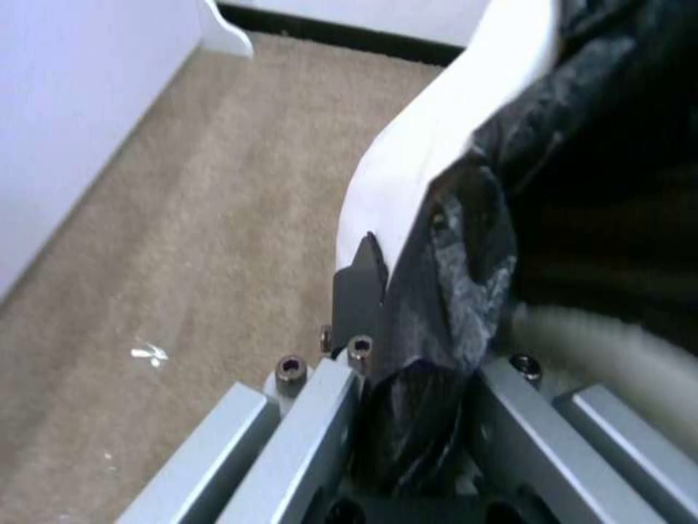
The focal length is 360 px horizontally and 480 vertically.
Point 216,28 is less than 210 cm from camera, true? (Y/N)
Y

camera to point 631,452 distance pls
8.3 cm

Camera distance of point 321,20?
102.3 cm

